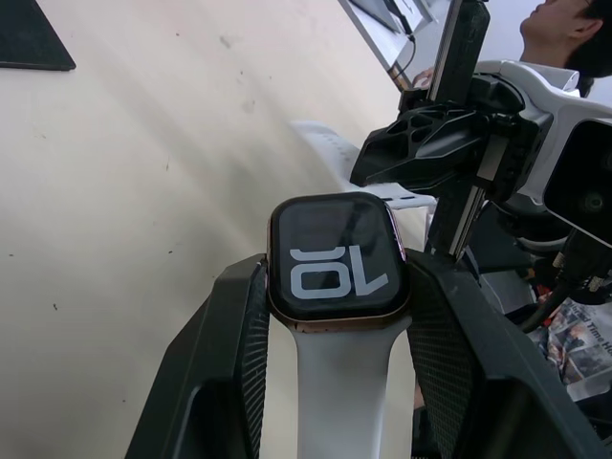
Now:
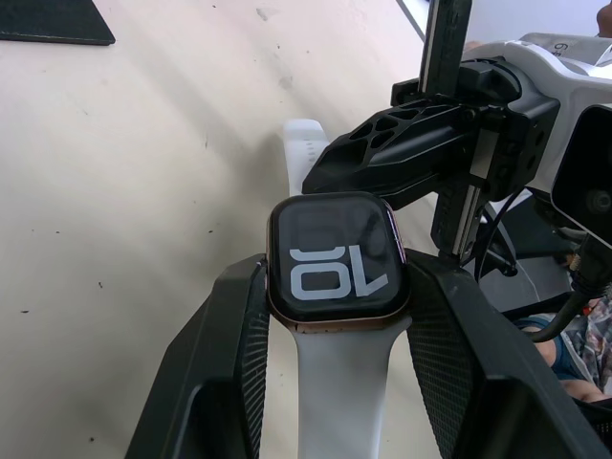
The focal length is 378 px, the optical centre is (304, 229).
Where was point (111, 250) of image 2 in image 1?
[67, 271]
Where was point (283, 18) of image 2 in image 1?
[247, 46]
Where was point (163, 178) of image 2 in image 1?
[124, 200]
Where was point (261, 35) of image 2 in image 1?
[225, 62]
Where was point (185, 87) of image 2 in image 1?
[147, 111]
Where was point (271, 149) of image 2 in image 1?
[234, 171]
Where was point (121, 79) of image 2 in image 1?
[82, 104]
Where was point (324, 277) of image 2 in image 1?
moved
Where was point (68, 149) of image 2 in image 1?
[24, 172]
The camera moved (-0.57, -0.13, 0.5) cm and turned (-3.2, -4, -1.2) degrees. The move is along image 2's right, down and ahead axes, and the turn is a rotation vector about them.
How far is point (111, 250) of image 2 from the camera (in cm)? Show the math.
Match in image 1: (67, 271)
Lens distortion: small
Corrected for the turn = (67, 271) rotated by (3.2, 4, 1.2) degrees = (103, 244)
Shift in x = 103 - 111 = -8 px, too small to triangulate
Depth: about 12.5 cm
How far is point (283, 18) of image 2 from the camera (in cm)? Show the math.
Match in image 1: (247, 46)
Lens distortion: small
Corrected for the turn = (247, 46) rotated by (3.2, 4, 1.2) degrees = (277, 20)
Shift in x = 277 - 283 = -6 px, too small to triangulate
Depth: about 28.1 cm
